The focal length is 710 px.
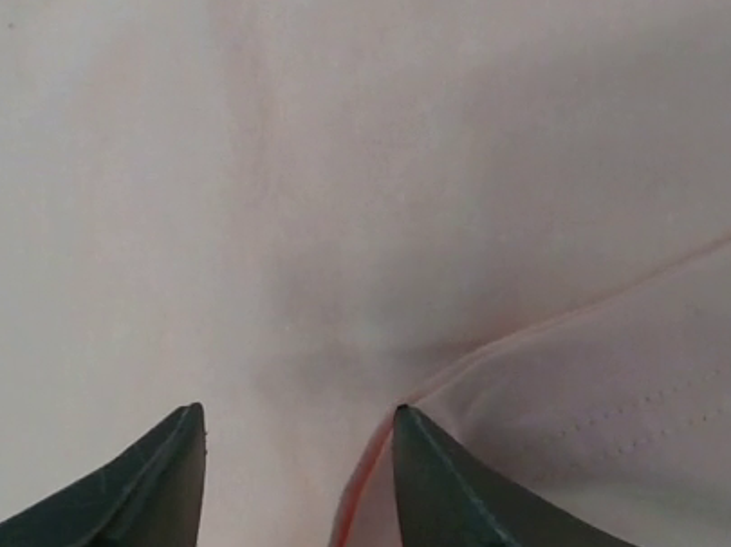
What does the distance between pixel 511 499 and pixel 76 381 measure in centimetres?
17.5

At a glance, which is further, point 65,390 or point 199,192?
point 65,390

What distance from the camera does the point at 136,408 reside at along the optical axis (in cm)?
21.6

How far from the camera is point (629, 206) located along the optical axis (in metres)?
0.144

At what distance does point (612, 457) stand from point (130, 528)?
10.9 cm

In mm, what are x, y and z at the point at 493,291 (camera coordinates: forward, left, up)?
(159, -28, -4)

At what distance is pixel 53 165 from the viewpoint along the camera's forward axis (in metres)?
0.210

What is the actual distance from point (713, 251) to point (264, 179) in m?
0.100

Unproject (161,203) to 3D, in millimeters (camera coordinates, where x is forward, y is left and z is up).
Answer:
(194, 56, 19)

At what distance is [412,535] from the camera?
0.121 m

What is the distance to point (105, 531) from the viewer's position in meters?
0.078

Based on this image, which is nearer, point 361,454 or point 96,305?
point 361,454

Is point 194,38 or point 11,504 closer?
point 194,38

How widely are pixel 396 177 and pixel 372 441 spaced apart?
0.065 meters

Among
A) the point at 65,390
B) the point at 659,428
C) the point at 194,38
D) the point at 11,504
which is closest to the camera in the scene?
the point at 659,428

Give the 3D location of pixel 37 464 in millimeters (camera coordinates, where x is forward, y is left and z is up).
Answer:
(244, 120, -69)

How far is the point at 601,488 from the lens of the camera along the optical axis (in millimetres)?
156

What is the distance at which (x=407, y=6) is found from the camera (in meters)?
0.155

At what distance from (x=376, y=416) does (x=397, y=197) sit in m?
0.055

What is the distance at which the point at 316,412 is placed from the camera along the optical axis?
0.185 metres

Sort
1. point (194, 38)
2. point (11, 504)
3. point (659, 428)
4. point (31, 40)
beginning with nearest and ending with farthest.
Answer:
point (659, 428) → point (194, 38) → point (31, 40) → point (11, 504)

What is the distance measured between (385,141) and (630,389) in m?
0.074

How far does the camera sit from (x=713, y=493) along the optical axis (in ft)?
0.481
